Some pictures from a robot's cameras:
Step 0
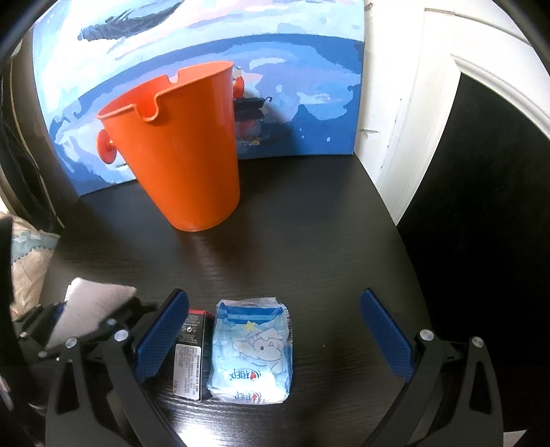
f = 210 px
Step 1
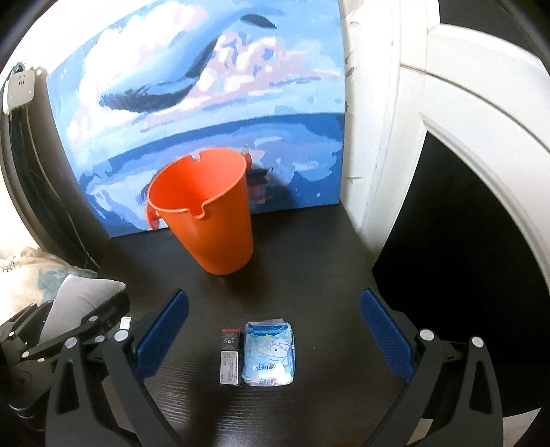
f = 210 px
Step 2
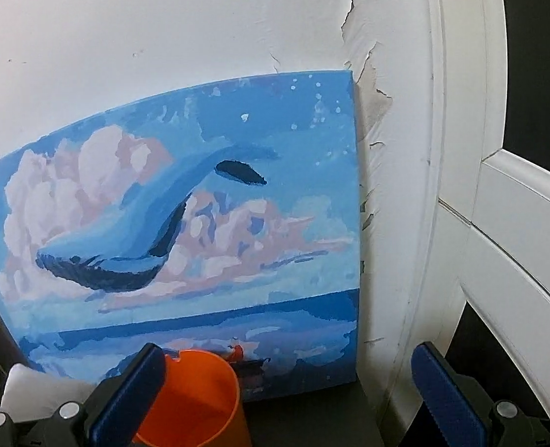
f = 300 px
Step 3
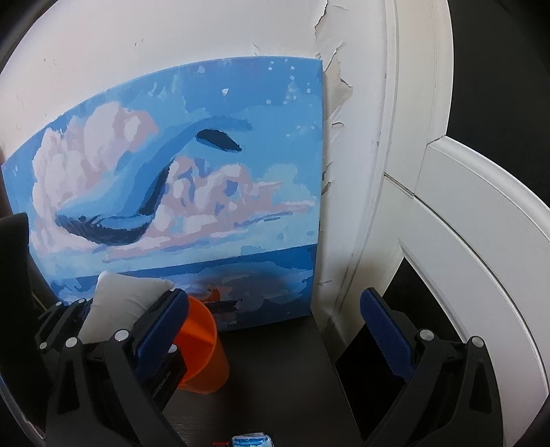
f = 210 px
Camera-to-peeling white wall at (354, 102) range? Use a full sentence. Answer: Looking through the camera, the peeling white wall at (354, 102) is about 8.2 in away.
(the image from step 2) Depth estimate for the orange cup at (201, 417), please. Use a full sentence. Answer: The camera sees the orange cup at (201, 417) at a depth of 13.0 in.
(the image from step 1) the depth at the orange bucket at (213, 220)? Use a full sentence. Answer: Seen from the camera, the orange bucket at (213, 220) lies at a depth of 8.1 in.
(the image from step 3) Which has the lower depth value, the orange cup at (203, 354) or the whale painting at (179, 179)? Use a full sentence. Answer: Between the orange cup at (203, 354) and the whale painting at (179, 179), the lens is nearest to the whale painting.
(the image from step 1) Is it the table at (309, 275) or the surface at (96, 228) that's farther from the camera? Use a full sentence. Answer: Given the table at (309, 275) and the surface at (96, 228), the farther one from the lens is the surface at (96, 228).
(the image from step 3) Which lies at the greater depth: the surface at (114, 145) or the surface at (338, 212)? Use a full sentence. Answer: For the surface at (114, 145) versus the surface at (338, 212), the deeper object is the surface at (338, 212).
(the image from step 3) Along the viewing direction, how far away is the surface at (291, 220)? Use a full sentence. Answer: The distance between the lens and the surface at (291, 220) is 9.9 in.
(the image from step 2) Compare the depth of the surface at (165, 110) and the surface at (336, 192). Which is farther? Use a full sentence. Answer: Depth comparison of the surface at (165, 110) and the surface at (336, 192): the farther is the surface at (336, 192).
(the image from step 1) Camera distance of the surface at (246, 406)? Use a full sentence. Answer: The surface at (246, 406) is at a depth of 7.0 in.
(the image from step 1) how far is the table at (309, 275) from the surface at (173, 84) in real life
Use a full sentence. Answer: The real-world distance between the surface at (173, 84) and the table at (309, 275) is approximately 12.8 in.
